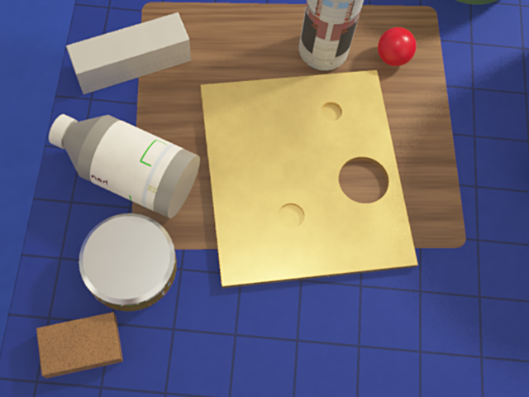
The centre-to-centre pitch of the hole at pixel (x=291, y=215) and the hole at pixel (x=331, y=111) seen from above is 12.2 cm.
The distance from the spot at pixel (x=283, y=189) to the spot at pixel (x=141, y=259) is 15.4 cm.
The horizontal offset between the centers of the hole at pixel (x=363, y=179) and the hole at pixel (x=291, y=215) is 8.2 cm.
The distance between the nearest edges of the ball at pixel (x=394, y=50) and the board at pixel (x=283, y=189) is 1.1 cm.
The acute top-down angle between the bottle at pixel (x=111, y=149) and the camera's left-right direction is 25 deg.
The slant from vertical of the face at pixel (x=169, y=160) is 78 deg.
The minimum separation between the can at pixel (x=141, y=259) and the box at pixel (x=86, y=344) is 0.5 cm.
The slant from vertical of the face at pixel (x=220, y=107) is 90 deg.
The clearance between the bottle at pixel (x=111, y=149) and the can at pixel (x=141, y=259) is 0.8 cm.
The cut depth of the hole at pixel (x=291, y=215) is 0.4 cm.
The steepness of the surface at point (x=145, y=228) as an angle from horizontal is 0 deg.
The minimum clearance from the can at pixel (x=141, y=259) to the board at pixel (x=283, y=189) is 3.9 cm.
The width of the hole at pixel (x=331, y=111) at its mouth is 2.2 cm.
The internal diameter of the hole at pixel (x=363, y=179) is 5.0 cm.
